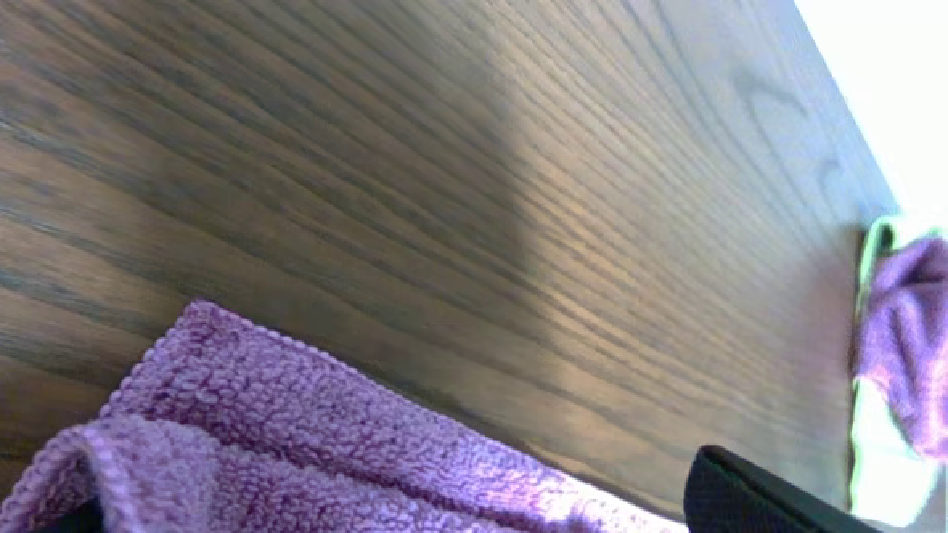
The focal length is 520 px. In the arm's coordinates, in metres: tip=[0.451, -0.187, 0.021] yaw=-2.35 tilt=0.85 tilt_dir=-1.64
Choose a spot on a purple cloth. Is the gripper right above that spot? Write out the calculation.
Purple cloth: at (903, 331)
Where the gripper would land: (346, 443)
Error right in the picture ≈ 0.446 m
Error up in the picture ≈ 0.023 m
Picture right, in the arm's axes = (cos(yaw), sin(yaw)) = (cos(-2.35), sin(-2.35)) = (-0.703, -0.711)
Picture up, in the arm's axes = (-sin(yaw), cos(yaw)) = (0.711, -0.703)
Move = error right × picture right + error up × picture up = 0.446 × (-0.703, -0.711) + 0.023 × (0.711, -0.703) = (-0.297, -0.333) m
Goal = tip + move = (0.451, -0.187) + (-0.297, -0.333) = (0.154, -0.520) m
Length of the move = √((-0.297)² + (-0.333)²) = 0.446 m
Lined up (within 0.02 m)? 0.446 ≥ 0.02, so no
